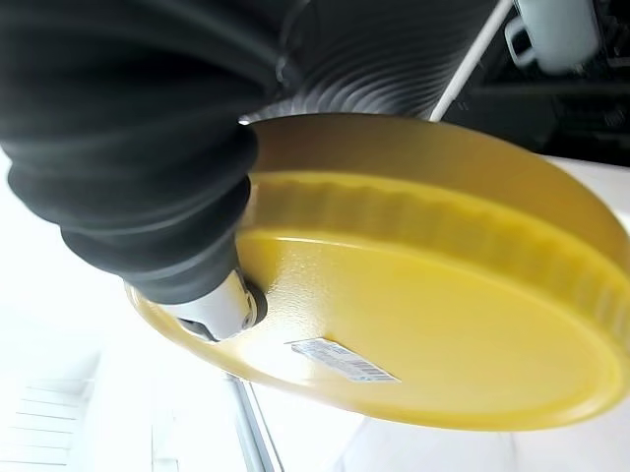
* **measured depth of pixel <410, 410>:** 20.3 cm
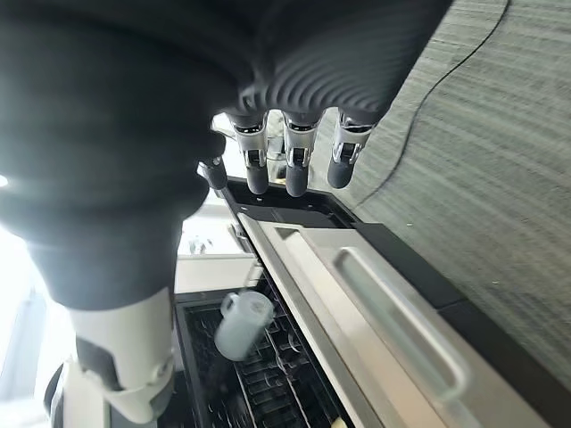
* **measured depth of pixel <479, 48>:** 64.2 cm
